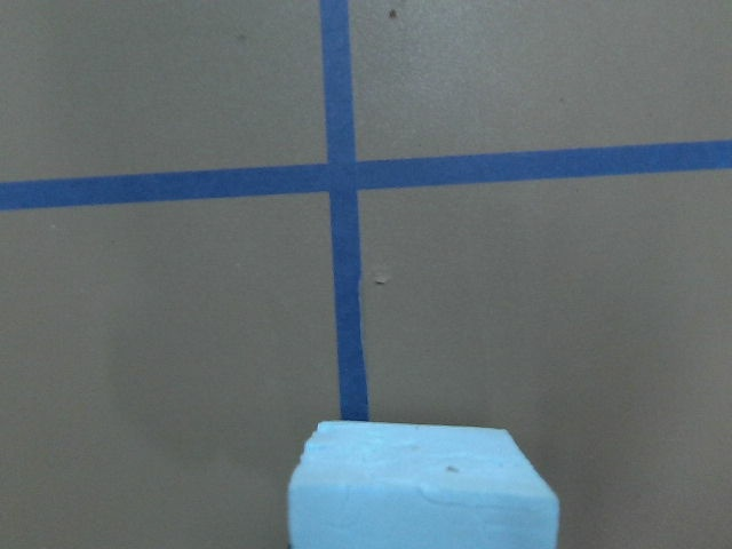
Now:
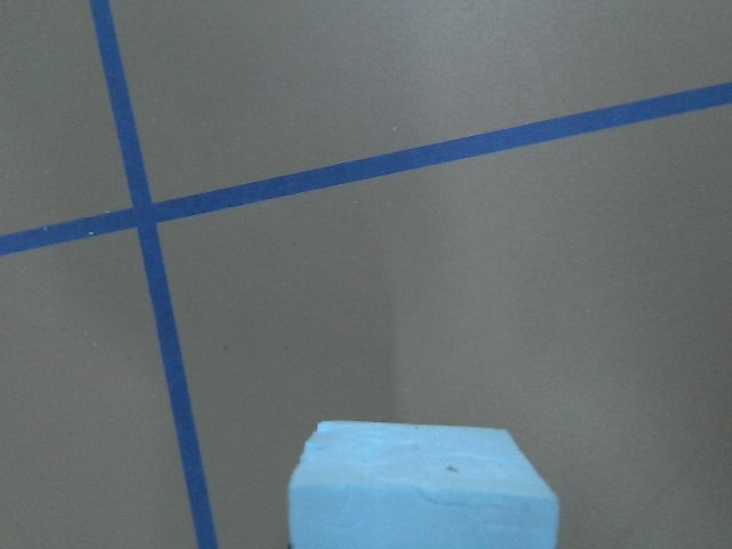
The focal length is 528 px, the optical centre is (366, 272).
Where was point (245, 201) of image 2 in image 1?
out of view
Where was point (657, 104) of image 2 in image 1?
out of view
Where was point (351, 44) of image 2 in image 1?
out of view
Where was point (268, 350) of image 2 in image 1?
out of view
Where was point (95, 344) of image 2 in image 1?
out of view
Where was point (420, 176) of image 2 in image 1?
out of view
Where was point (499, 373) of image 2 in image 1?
out of view
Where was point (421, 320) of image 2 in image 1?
out of view
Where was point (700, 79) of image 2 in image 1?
[27, 169]
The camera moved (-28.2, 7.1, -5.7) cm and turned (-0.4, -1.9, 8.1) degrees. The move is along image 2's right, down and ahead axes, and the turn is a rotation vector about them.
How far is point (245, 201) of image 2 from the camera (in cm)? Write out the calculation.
Same point in image 1: out of view, so can't triangulate
Depth: about 26.4 cm
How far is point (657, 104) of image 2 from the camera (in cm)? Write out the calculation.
Same point in image 1: out of view, so can't triangulate
Depth: about 25.3 cm
